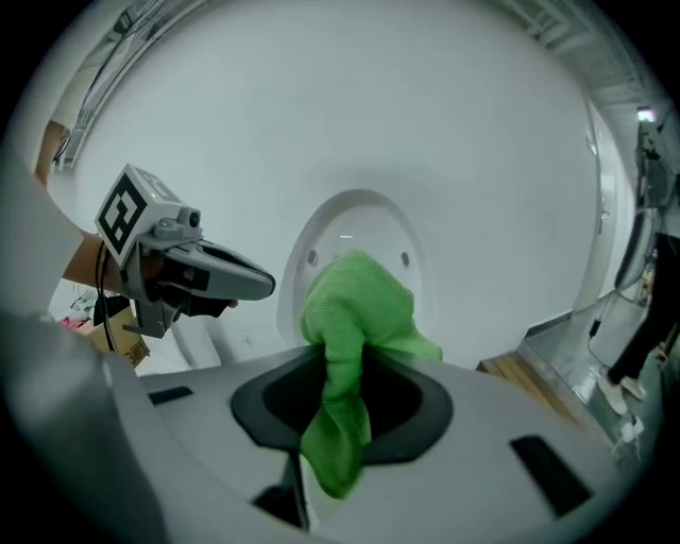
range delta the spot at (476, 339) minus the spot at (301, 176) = 0.16 m
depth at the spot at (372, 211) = 0.43 m
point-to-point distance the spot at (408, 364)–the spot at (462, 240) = 0.60 m
